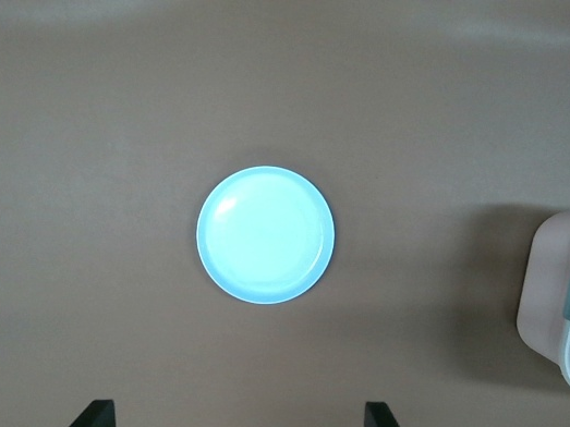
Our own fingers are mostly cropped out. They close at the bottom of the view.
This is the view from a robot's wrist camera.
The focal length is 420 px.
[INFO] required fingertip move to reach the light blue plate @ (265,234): Right: 8 mm, up: 68 mm, forward: 429 mm.
